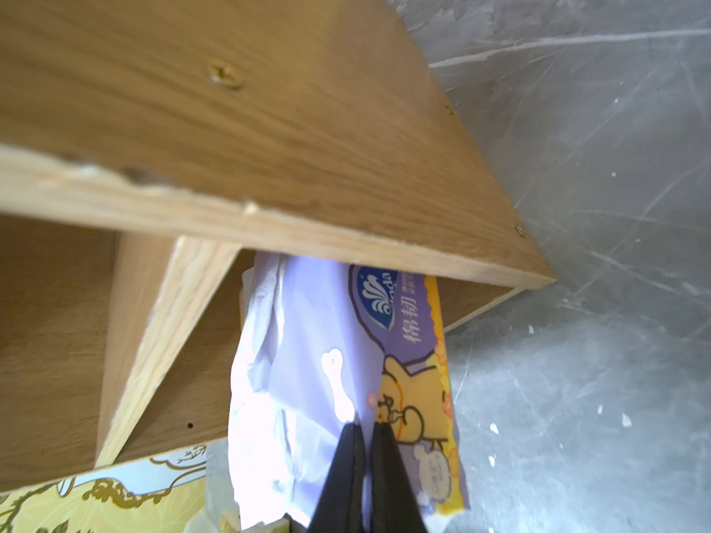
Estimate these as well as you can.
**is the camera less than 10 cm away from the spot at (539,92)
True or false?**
False

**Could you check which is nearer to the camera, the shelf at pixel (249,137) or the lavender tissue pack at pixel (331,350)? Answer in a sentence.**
Between the shelf at pixel (249,137) and the lavender tissue pack at pixel (331,350), the lens is nearest to the shelf.

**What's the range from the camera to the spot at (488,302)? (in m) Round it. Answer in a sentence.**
The spot at (488,302) appears at a camera distance of 0.17 m.

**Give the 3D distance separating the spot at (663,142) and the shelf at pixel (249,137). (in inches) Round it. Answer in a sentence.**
The segment joining the spot at (663,142) and the shelf at pixel (249,137) has a length of 7 in.

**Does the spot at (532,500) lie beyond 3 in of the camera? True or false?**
True

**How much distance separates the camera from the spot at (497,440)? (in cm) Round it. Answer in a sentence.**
The range from the camera to the spot at (497,440) is 17 cm.

